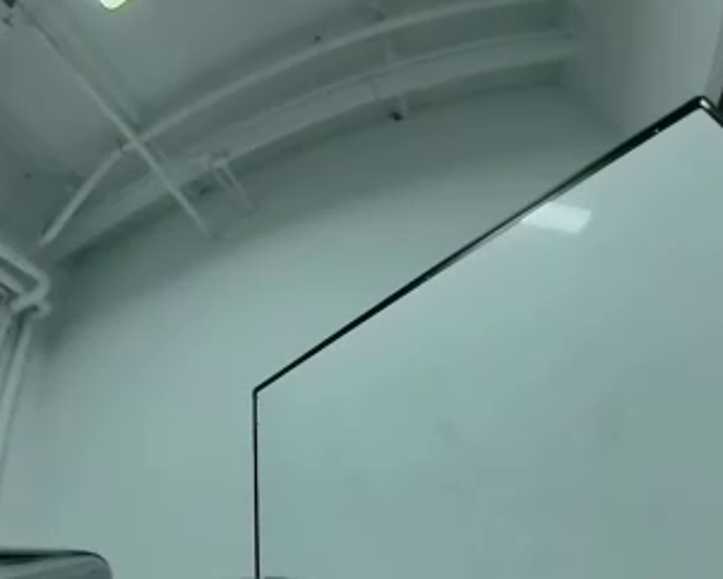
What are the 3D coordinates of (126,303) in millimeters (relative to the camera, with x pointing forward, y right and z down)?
(1928, -1413, 23)

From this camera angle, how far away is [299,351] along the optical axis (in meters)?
1.46

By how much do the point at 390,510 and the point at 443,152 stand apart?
1.88m

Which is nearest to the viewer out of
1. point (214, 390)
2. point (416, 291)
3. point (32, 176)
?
point (416, 291)

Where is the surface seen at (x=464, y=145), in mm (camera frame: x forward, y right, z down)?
(2032, 563, -779)

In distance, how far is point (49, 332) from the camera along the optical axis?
1987mm

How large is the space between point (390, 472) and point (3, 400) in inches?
92.26

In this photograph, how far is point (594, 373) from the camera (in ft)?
1.49

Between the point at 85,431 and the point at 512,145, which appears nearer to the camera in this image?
the point at 85,431

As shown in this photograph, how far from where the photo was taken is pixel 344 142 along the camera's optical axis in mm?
2285

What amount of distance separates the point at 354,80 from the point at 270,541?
215.0cm

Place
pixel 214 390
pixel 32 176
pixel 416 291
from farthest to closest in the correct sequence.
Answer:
pixel 32 176 > pixel 214 390 > pixel 416 291

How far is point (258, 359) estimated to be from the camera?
1.47 m

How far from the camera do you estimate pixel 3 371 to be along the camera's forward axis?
1.52m

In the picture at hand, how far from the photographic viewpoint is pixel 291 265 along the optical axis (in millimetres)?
1758

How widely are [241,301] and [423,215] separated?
948 mm

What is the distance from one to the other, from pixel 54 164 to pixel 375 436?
269.4 cm

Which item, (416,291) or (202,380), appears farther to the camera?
(202,380)

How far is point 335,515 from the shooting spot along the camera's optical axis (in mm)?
625

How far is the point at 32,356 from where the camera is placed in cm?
177.2

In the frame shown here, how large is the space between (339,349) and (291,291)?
2.917 feet

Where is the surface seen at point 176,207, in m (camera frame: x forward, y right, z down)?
(2.357, -1.240, -0.624)

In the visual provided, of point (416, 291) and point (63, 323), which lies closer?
point (416, 291)
